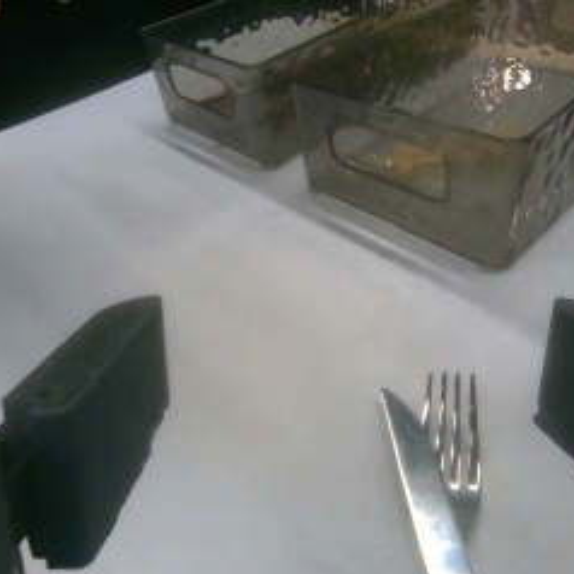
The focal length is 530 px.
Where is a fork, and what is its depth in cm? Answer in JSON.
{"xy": [454, 432], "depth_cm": 21.0}
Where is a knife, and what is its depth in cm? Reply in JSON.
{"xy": [440, 536], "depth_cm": 18.0}
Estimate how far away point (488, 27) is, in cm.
43.2
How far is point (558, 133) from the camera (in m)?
0.242
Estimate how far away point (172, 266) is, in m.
0.318
